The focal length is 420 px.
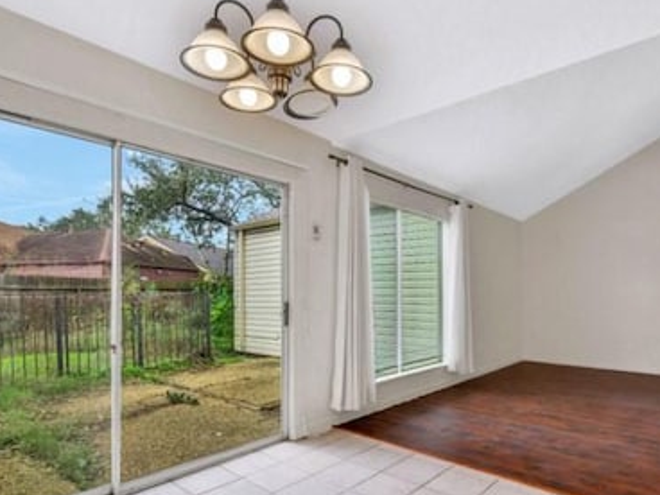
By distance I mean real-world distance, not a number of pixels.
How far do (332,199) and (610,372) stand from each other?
4.65m

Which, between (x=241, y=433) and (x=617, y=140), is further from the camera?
(x=617, y=140)

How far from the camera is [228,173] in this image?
3.05 m

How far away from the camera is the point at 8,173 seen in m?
2.24

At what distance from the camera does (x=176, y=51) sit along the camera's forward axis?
8.07ft

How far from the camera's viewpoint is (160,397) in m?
2.70

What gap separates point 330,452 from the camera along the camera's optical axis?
2.86 metres

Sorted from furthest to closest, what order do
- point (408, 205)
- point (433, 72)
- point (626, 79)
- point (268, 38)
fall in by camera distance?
point (408, 205) > point (626, 79) > point (433, 72) > point (268, 38)

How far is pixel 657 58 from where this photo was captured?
293cm

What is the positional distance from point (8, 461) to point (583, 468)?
327 cm

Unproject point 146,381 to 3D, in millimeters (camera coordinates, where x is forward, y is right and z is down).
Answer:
(2612, -1103, 840)

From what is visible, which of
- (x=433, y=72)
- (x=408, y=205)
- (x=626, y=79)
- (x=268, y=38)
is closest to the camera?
(x=268, y=38)

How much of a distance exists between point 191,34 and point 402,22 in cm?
108

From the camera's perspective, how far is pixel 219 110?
289 centimetres

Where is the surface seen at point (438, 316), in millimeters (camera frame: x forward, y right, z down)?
(4802, 1326, 848)

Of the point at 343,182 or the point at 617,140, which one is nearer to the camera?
the point at 343,182

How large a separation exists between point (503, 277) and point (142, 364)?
4892mm

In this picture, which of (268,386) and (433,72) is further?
(268,386)

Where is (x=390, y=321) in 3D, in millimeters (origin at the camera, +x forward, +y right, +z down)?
(4278, 663, 806)

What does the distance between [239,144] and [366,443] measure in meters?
2.33

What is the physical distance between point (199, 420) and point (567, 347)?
529 centimetres

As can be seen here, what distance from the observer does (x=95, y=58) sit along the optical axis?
2.43 metres

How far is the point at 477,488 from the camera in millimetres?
2221
